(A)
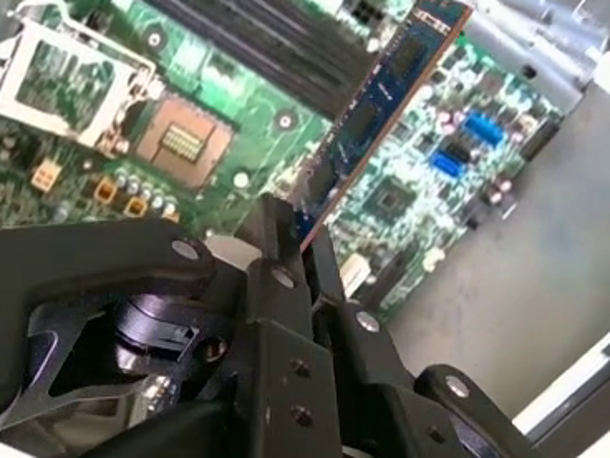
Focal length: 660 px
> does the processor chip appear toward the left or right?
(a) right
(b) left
b
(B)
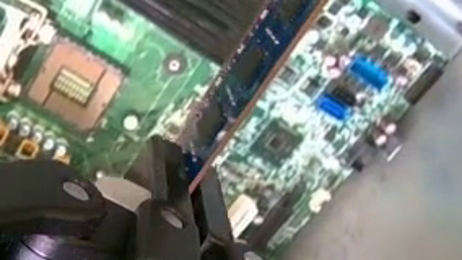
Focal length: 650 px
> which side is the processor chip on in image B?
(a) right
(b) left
b
